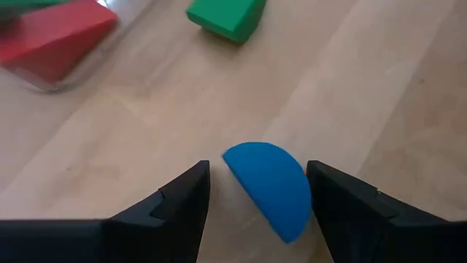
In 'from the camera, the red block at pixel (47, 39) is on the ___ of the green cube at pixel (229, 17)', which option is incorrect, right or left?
Right.

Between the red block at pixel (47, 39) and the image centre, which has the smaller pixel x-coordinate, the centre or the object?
The object.

